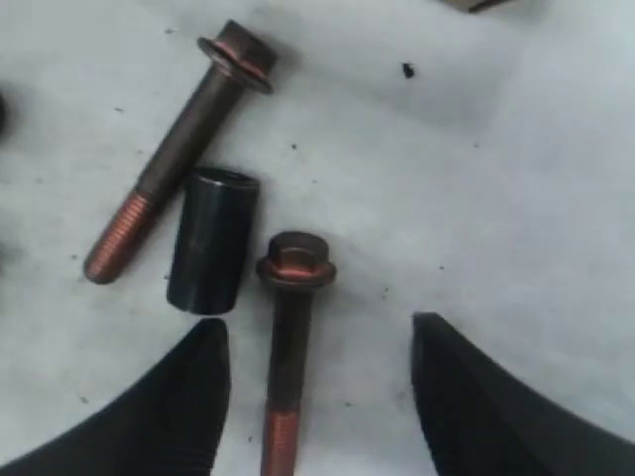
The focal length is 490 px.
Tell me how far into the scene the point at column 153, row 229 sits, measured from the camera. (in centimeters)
13.4
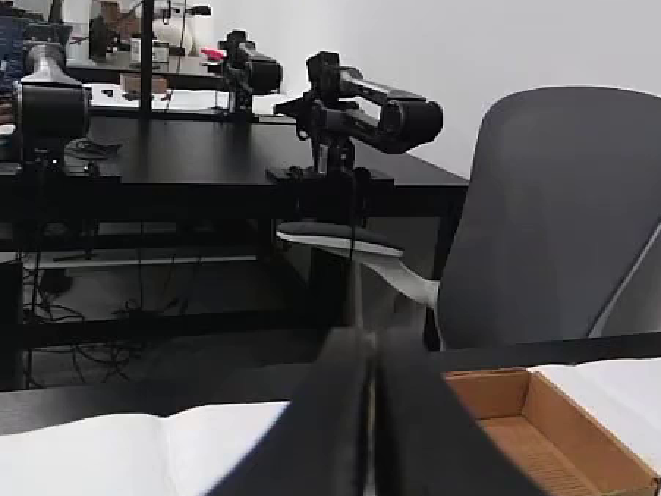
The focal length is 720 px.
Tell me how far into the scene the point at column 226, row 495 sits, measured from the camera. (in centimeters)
7.3
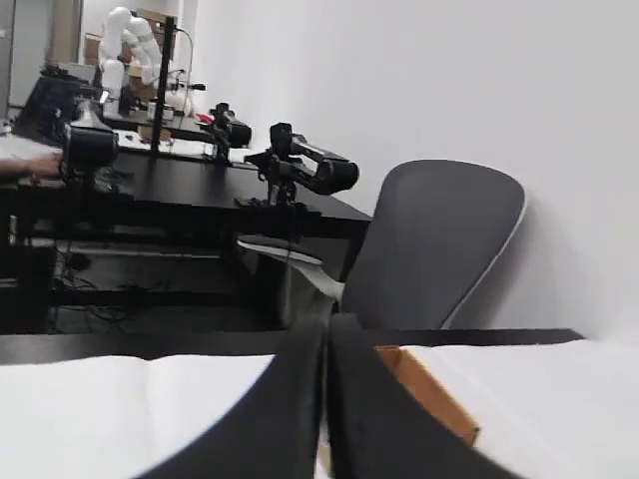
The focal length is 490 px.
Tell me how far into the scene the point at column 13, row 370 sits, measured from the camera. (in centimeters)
48.6
